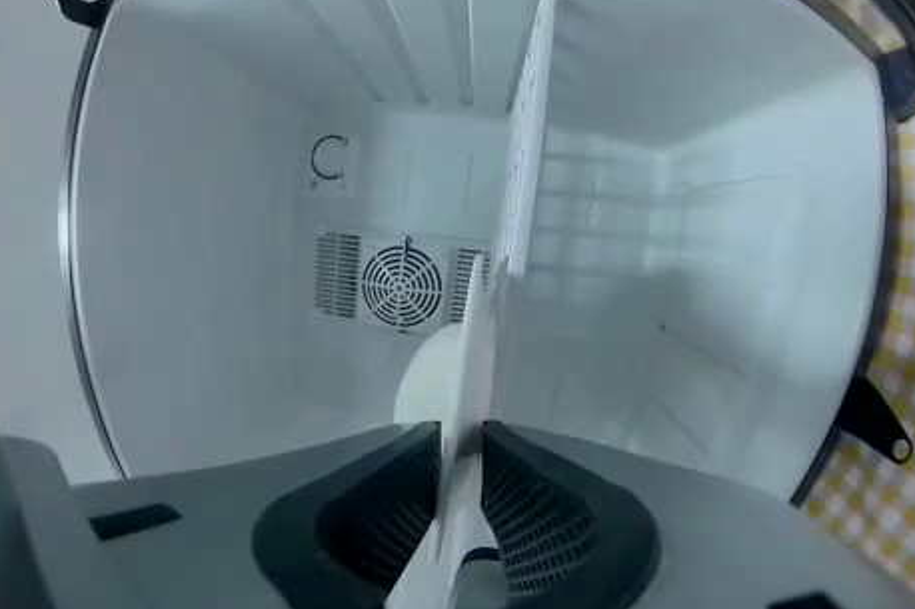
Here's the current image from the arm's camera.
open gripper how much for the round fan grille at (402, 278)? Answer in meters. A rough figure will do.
0.08 meters
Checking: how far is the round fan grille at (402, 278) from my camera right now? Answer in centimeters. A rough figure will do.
29 centimeters
